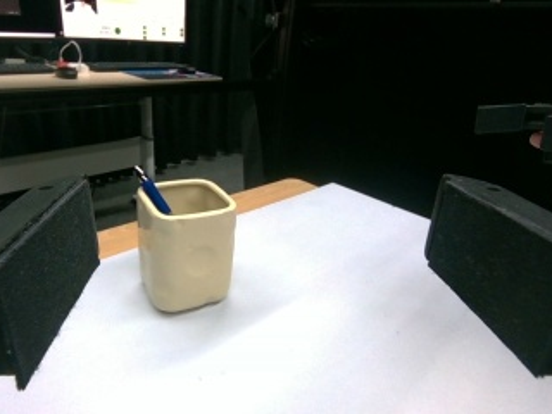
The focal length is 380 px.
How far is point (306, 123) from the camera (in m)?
1.64
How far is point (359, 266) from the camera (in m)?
0.46
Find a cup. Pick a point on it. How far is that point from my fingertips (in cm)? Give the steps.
Where the fingertips would meet: pixel (268, 214), depth ≈ 11.2 cm
Cup: pixel (187, 244), depth ≈ 32.7 cm
Ahead = object depth - fingertip depth = 32.7 - 11.2 = 21.5 cm
Right of the fingertips ≈ -5.1 cm
Down from the fingertips ≈ 3.0 cm
Total distance = √(ahead² + right² + down²) = √(21.5² + (-5.1)² + 3.0²) = 22.3 cm
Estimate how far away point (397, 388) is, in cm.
29.9
